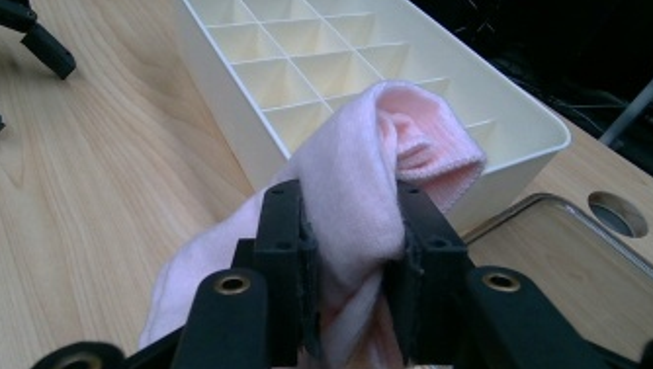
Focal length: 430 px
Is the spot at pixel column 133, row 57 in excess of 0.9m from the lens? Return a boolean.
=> false
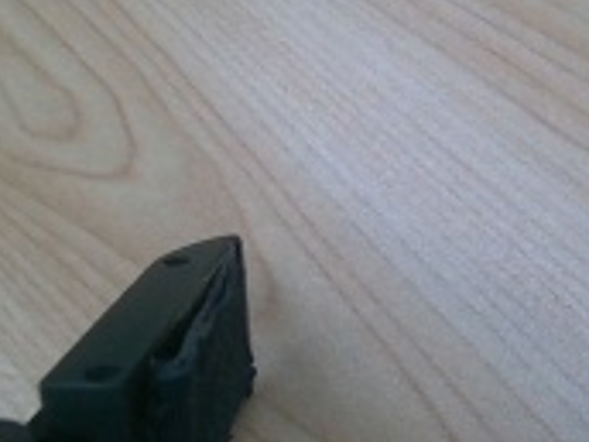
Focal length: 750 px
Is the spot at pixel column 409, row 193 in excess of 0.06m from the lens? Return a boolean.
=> true
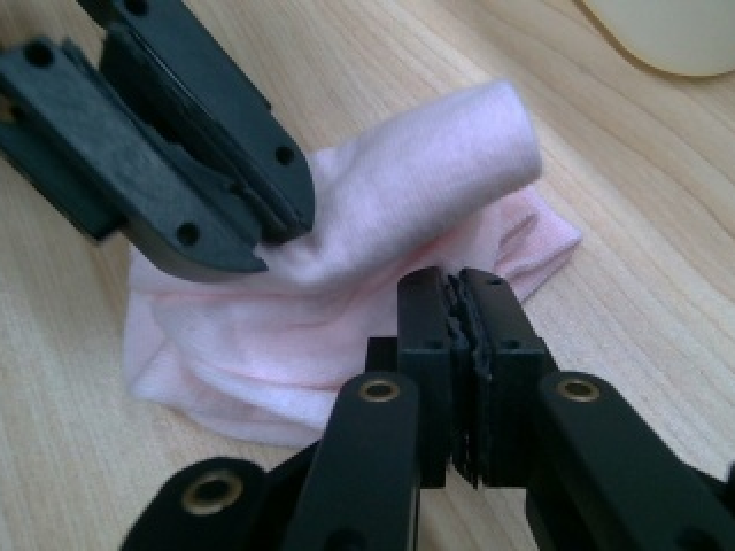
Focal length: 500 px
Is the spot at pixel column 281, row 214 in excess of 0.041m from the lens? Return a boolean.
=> true
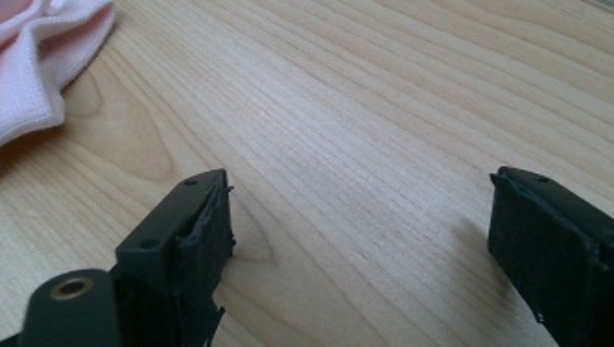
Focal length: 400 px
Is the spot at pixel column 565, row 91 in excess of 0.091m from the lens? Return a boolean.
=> true
